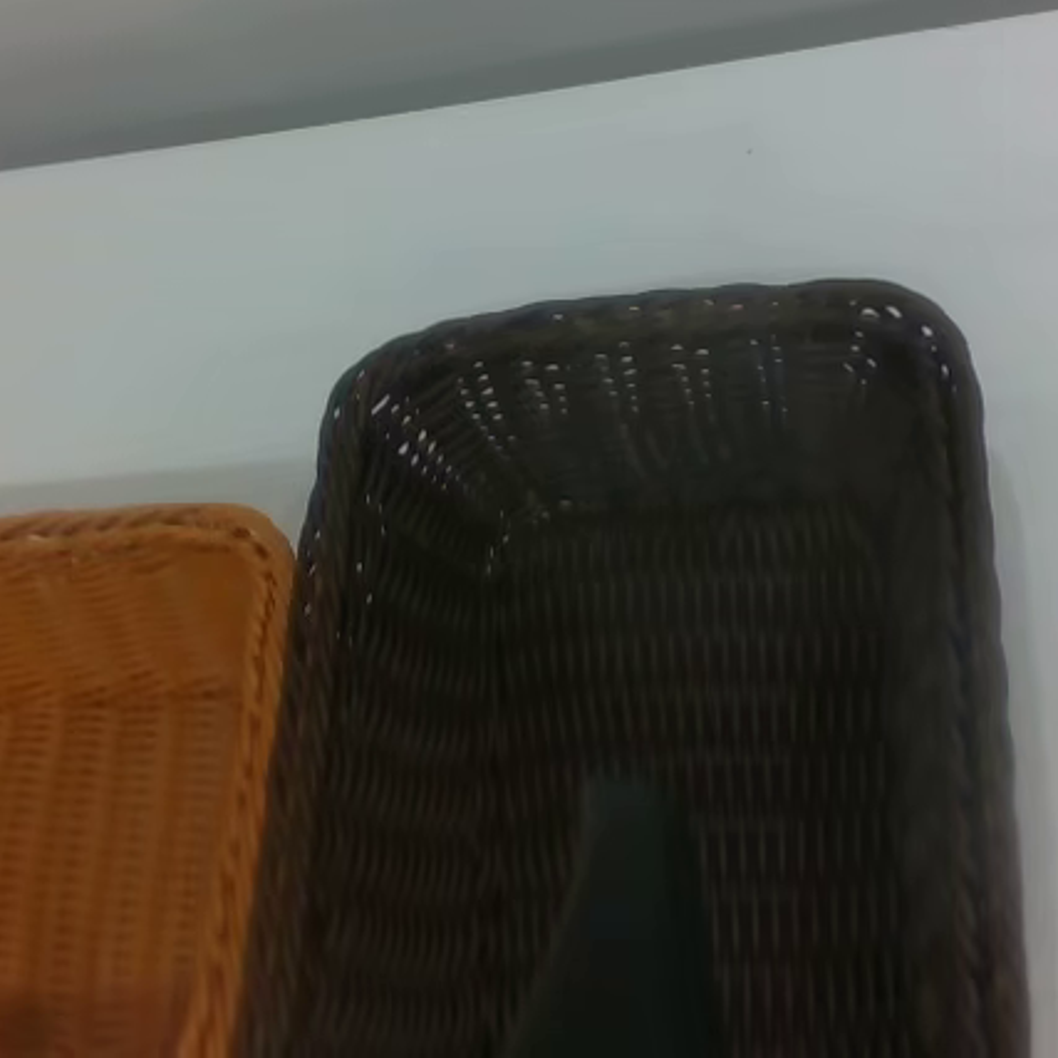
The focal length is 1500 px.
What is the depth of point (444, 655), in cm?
52.9
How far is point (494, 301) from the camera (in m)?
0.615
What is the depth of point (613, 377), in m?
0.494
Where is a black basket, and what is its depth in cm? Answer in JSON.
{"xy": [665, 538], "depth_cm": 53.3}
